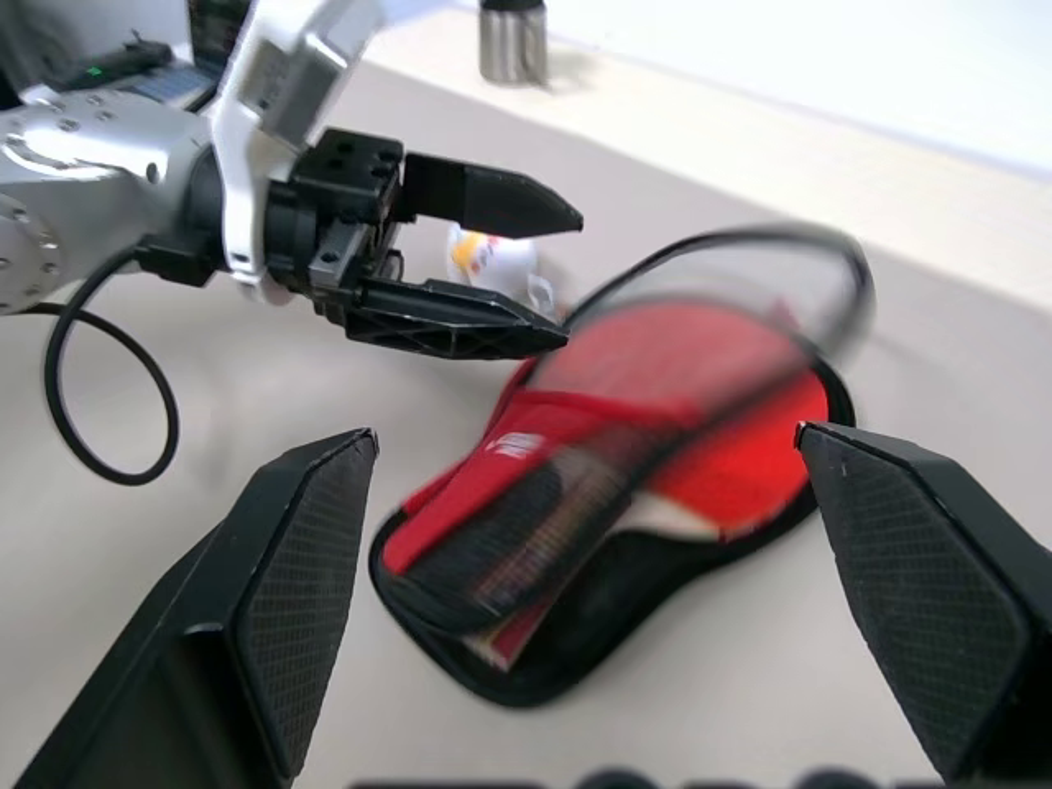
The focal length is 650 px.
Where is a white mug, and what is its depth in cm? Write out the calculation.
Pixel: (485, 253)
Edges: (447, 243), (551, 283)
Span in pixels = √((551 − 447)² + (283 − 243)²) = 111 px
Real span ≈ 7.1 cm
Distance = focal length × real span ÷ span in pixels = 650 × 7.1 ÷ 111 = 41.6 cm
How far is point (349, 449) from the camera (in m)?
0.092
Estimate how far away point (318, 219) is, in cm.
22.8
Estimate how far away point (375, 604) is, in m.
0.283
